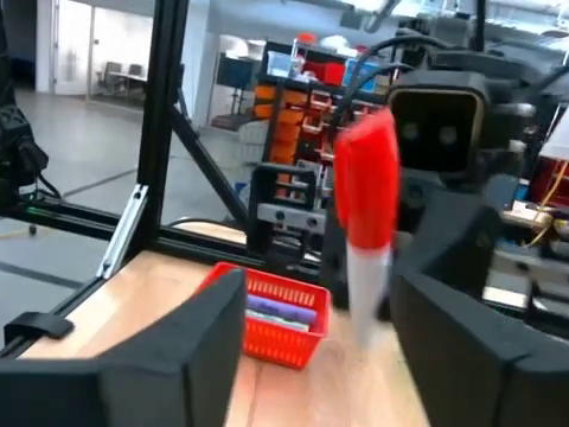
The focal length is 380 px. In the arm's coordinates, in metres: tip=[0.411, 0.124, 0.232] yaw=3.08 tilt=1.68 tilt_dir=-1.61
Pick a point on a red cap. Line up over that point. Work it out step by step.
Red cap: at (369, 203)
Going straight down, the gripper lands at: (315, 280)
Error right in the image ≈ 0.011 m
Error up in the image ≈ 0.004 m
Image right, in the arm's axes = (cos(yaw), sin(yaw)) = (cos(3.08), sin(3.08)) = (-0.998, 0.062)
Image up, in the arm's axes = (-sin(yaw), cos(yaw)) = (-0.062, -0.998)
Move = error right × image right + error up × image up = 0.011 × (-0.998, 0.062) + 0.004 × (-0.062, -0.998) = (-0.011, -0.003) m
Goal = tip + move = (0.411, 0.124) + (-0.011, -0.003) = (0.400, 0.121) m
Length of the move = √((-0.011)² + (-0.003)²) = 0.011 m
Lined up before the move (within 0.02 m)? 0.011 < 0.02, so yes
